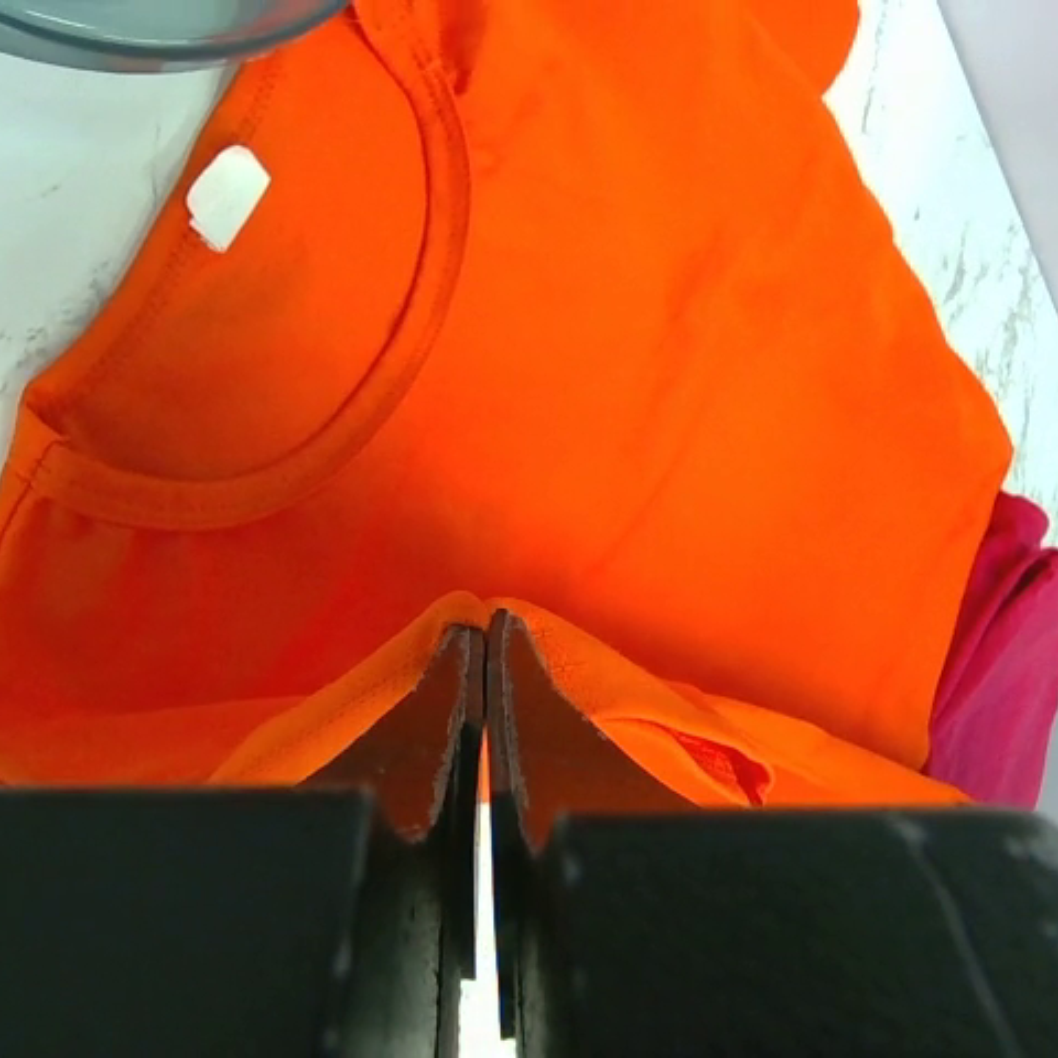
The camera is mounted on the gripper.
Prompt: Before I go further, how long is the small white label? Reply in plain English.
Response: End to end, the small white label spans about 3 centimeters.

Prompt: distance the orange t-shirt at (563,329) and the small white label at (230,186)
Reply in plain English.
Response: Taking depth into account, the orange t-shirt at (563,329) and the small white label at (230,186) are 13 centimeters apart.

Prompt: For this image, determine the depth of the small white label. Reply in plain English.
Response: The small white label sits 24 centimeters from the camera.

